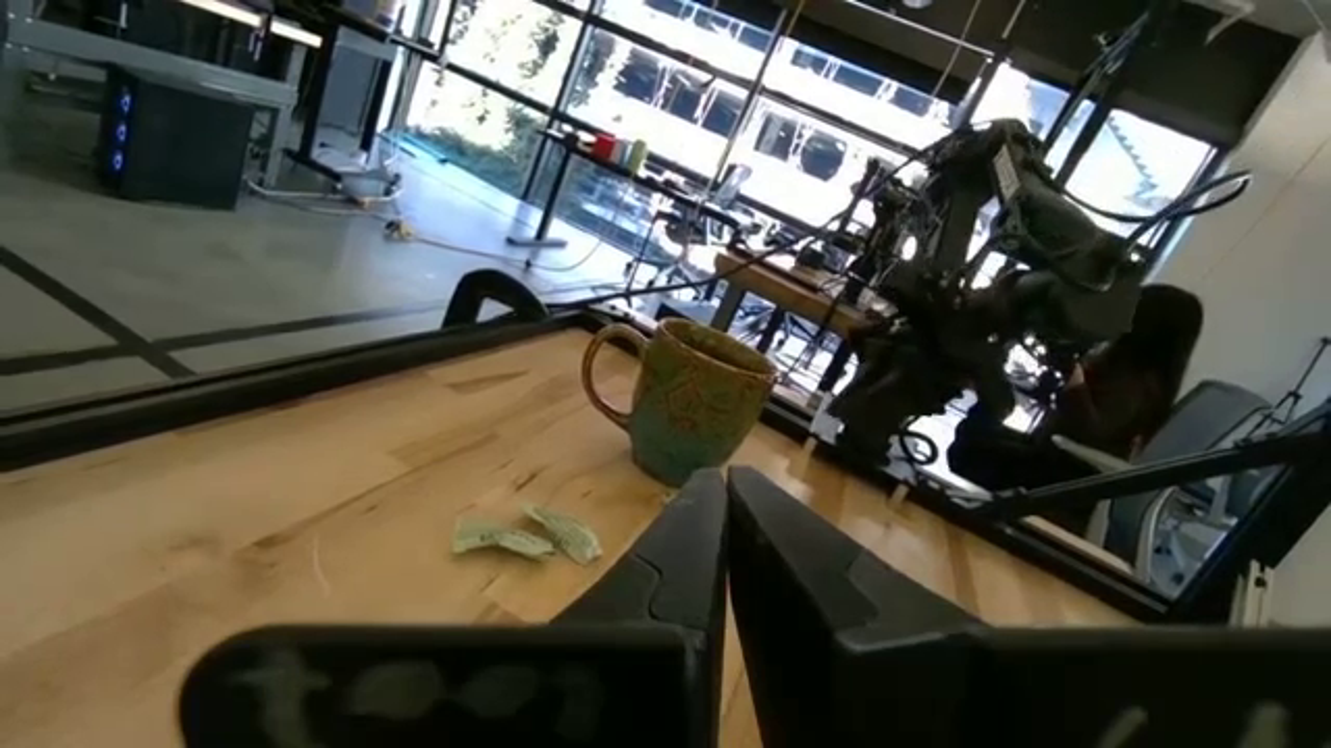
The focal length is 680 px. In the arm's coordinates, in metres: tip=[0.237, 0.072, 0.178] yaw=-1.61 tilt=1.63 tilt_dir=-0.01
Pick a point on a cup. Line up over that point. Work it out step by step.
Cup: at (703, 381)
Where the gripper would land: below the image
Offset right in the image: about 0.049 m
Offset up in the image: about 0.381 m
Image right, in the arm's axes = (cos(yaw), sin(yaw)) = (cos(-1.61), sin(-1.61)) = (-0.039, -0.999)
Image up, in the arm's axes = (-sin(yaw), cos(yaw)) = (0.999, -0.039)
Move = offset right * image right + offset up * image up = 0.049 * (-0.039, -0.999) + 0.381 * (0.999, -0.039) = (0.379, -0.064) m
Goal = tip + move = (0.237, 0.072) + (0.379, -0.064) = (0.616, 0.008) m
Distance to move = sqrt(0.379^2 + (-0.064)^2) = 0.384 m
Lined up already (within 0.02 m)? 0.384 >= 0.02, so no
